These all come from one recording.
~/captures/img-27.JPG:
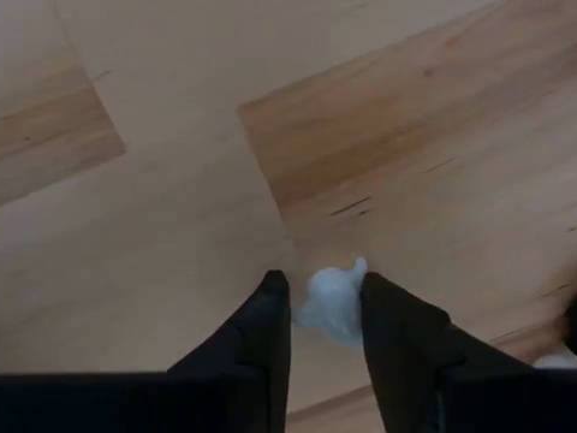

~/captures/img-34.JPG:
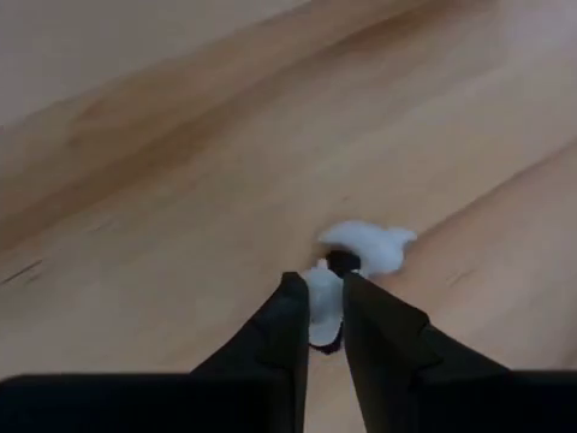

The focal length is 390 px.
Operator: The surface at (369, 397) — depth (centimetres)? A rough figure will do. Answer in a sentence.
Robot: I'd estimate 8 centimetres.
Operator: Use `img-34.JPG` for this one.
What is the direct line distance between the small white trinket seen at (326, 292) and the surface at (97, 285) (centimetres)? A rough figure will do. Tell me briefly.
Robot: 7 centimetres or so.
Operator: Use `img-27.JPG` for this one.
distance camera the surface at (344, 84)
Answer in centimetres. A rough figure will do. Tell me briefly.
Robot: About 9 centimetres.
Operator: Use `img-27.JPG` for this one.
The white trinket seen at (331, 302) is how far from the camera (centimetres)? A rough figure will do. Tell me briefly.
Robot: About 10 centimetres.
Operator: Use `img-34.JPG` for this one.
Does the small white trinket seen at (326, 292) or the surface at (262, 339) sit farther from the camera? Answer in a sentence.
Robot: The small white trinket seen at (326, 292) is more distant.
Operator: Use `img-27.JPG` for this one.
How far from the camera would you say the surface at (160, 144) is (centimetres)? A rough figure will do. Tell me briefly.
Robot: Maybe 9 centimetres.
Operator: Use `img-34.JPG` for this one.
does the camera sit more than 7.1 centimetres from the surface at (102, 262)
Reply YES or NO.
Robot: YES
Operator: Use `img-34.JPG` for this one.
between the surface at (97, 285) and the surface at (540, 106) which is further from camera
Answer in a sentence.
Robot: The surface at (540, 106) is farther.
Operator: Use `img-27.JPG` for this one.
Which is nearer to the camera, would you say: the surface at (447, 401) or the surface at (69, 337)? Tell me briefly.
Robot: The surface at (447, 401), I think.
